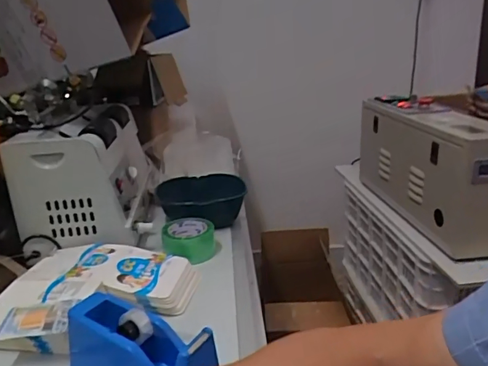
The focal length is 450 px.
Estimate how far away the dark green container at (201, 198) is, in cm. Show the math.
Edges: (155, 192), (246, 192)
Physical span: about 21.8 cm
Apparent span = 246 - 155 = 91 px
Depth = focal length * physical span / apparent span = 450 * 21.8 / 91 = 107.8 cm
